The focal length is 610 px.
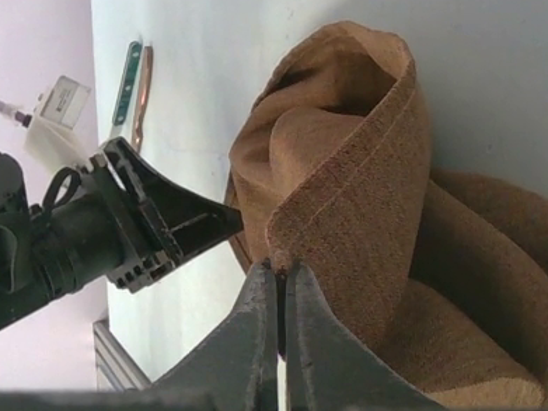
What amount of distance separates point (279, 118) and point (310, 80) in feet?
0.088

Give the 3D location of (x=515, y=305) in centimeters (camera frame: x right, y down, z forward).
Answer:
(9.3, 3.9, 23.1)

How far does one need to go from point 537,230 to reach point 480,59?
0.276ft

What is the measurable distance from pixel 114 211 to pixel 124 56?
1.118 ft

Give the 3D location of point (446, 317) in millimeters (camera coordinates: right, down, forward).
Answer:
(67, 44, 233)

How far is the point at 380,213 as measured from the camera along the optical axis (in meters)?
0.184

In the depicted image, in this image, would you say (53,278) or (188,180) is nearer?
(53,278)

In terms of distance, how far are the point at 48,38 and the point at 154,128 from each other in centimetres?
31.8

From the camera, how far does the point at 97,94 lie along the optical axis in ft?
2.643

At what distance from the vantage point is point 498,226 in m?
0.255

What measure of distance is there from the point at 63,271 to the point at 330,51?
21.9cm

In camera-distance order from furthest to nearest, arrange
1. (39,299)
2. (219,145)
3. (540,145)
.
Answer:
(219,145) > (39,299) > (540,145)

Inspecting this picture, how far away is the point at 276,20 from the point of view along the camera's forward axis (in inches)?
16.26

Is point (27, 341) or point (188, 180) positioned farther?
point (27, 341)

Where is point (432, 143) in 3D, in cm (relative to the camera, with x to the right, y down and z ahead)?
(8.0, -3.1, 30.4)

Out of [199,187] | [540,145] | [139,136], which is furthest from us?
[139,136]

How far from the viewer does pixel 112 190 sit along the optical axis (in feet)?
1.357

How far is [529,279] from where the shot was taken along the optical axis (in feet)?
0.751

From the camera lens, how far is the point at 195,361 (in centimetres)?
8.8

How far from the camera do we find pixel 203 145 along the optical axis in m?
0.537

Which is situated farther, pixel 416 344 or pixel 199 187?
pixel 199 187

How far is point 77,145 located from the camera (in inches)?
16.91

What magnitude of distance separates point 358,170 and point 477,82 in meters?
0.130
